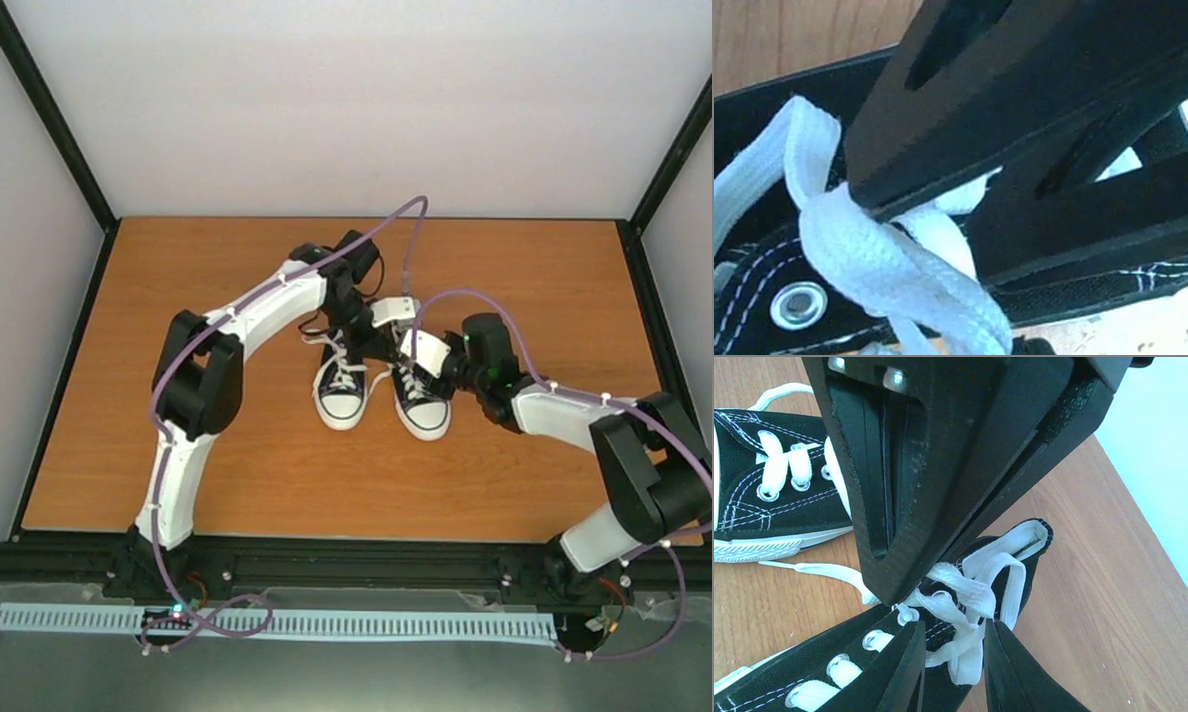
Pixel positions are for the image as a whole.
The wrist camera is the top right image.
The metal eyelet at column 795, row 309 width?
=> 1.1 cm
